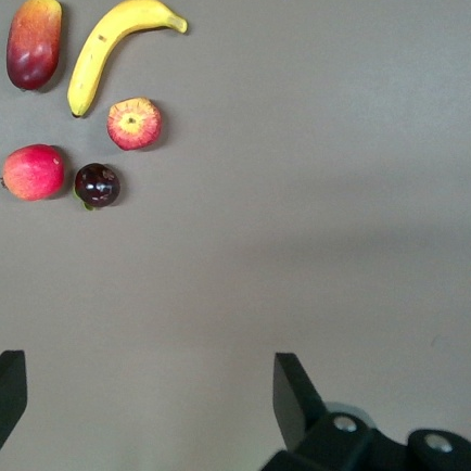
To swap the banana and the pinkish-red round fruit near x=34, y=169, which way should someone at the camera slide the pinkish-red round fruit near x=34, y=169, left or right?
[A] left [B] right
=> [B] right
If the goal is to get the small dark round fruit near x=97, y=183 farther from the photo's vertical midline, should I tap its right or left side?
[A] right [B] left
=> [A] right
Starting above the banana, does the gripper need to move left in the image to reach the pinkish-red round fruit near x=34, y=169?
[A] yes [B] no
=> [A] yes
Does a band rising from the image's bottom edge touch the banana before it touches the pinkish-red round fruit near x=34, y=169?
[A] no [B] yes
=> [A] no
